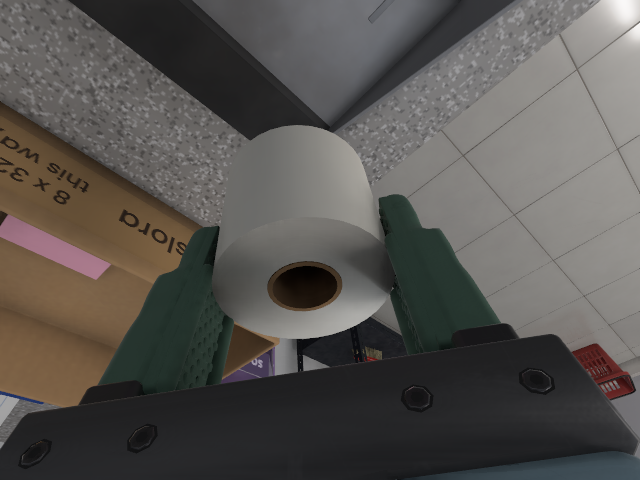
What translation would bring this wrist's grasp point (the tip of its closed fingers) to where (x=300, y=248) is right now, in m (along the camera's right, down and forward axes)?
(0.000, 0.002, -0.038)

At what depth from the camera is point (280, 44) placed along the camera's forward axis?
0.22m

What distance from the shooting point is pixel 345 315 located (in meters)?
0.14

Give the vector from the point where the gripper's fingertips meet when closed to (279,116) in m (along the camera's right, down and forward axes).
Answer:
(-0.020, -0.081, 0.099)

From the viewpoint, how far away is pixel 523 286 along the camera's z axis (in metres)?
1.89

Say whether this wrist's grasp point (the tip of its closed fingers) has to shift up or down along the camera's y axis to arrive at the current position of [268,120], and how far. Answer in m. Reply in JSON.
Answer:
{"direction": "up", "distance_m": 0.080}

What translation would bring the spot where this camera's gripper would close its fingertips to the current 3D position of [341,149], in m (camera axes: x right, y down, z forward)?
(0.014, -0.035, -0.008)

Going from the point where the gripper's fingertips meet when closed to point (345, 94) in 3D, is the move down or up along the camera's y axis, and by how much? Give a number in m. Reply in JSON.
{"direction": "up", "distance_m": 0.094}

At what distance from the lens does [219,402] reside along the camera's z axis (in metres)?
0.06

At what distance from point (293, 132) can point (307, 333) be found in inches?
2.98

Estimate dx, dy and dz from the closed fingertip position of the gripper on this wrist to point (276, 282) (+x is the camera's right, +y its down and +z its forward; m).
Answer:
(-0.009, 0.014, -0.018)

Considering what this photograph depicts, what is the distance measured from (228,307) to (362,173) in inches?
2.74

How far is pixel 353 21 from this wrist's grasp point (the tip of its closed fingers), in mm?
144

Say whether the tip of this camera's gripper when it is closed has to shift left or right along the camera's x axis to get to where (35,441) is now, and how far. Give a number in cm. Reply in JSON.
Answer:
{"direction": "left", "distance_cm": 4.1}

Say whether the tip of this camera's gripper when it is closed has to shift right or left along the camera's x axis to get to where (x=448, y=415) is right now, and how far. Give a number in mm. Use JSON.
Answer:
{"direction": "right", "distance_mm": 24}

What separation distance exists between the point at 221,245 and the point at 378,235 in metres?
0.05

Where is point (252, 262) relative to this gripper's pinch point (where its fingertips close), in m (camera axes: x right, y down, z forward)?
(-0.015, 0.006, -0.035)

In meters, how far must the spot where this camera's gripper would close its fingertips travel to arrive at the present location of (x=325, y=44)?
0.14

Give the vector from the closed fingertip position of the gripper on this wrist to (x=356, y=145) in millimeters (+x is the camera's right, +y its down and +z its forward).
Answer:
(32, -69, 124)

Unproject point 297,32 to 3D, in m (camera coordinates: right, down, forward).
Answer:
(-0.013, -0.119, 0.221)
